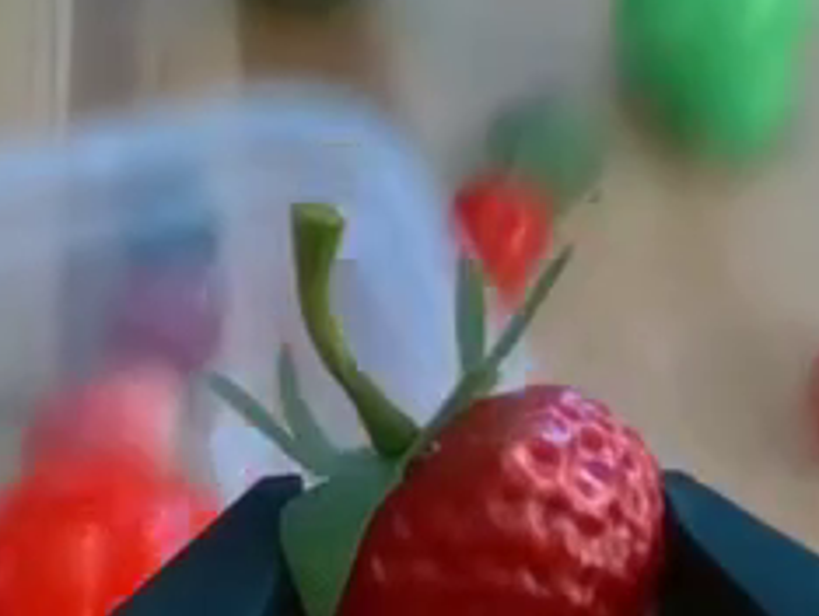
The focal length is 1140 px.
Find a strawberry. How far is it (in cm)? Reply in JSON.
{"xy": [470, 540], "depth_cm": 8.6}
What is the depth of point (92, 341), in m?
0.255
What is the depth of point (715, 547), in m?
0.088
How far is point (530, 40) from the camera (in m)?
0.321
